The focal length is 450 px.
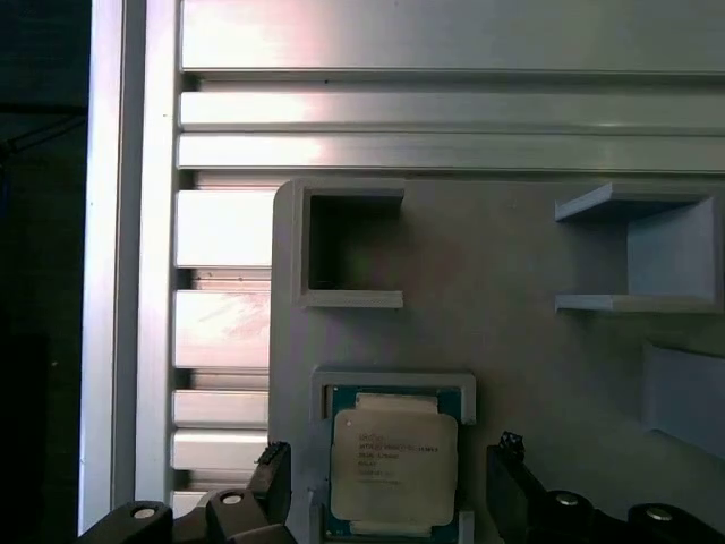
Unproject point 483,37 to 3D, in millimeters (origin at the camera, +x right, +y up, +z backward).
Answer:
(49, 96, -178)

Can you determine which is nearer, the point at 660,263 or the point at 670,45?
the point at 660,263

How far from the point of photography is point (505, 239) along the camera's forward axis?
17.0cm

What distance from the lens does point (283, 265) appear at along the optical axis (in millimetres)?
173

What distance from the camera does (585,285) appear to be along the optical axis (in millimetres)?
169

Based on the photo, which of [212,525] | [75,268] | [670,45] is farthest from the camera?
[75,268]

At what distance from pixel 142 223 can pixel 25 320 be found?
3.613 feet

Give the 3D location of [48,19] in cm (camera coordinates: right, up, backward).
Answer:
(-74.3, 61.4, -105.5)

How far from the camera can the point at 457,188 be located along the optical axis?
0.172 m

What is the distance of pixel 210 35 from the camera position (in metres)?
0.181

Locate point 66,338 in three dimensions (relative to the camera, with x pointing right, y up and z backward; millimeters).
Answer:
(-680, -139, -1025)

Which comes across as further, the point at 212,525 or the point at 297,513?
the point at 297,513

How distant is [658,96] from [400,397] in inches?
6.16

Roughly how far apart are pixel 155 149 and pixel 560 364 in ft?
0.589

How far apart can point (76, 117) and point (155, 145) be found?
99.4 centimetres

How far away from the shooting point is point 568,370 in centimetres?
16.8

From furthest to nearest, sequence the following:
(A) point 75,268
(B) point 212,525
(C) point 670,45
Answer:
(A) point 75,268 > (C) point 670,45 > (B) point 212,525

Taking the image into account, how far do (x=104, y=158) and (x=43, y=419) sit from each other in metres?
1.114

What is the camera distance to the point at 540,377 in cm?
16.8

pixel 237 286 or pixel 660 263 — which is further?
pixel 237 286

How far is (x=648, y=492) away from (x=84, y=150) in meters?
1.216

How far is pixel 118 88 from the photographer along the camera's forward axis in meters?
0.180

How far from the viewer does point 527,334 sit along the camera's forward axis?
0.169 m
